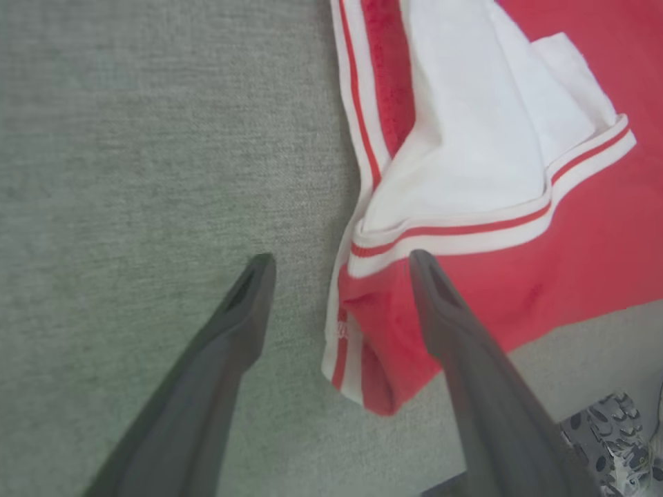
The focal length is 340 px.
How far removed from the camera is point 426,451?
0.507 feet

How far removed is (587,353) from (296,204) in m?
0.19

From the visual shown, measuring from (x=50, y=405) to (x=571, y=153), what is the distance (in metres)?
0.22

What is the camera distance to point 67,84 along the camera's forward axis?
0.333ft

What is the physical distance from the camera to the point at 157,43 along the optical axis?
0.11m

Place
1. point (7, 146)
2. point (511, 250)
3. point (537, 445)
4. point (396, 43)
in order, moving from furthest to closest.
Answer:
1. point (511, 250)
2. point (396, 43)
3. point (7, 146)
4. point (537, 445)

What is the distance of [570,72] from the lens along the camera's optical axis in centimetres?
14.2

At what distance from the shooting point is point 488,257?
14.0cm

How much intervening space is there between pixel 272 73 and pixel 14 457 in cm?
14.7

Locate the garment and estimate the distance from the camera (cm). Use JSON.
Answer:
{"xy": [610, 228], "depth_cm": 16.7}

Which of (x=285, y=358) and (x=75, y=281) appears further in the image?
(x=285, y=358)

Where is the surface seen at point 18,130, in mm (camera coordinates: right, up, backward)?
(-90, 34, -99)

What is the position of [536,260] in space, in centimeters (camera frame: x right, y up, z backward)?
(9.8, -0.6, -15.4)

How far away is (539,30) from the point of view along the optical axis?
0.469ft

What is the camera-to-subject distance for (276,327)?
124 millimetres

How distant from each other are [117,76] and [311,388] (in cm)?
12.3

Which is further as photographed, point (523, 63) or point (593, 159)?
point (593, 159)

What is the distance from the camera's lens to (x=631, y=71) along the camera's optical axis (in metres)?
0.17
